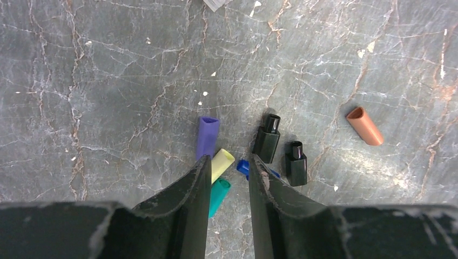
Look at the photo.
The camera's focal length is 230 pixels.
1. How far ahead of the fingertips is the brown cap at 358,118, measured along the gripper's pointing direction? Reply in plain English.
About 2.6 cm, forward only.
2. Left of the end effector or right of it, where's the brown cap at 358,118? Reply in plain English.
right
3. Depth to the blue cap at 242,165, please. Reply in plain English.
16.5 cm, roughly.
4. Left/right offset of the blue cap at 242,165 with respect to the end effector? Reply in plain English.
I'd say 0.9 cm to the right.
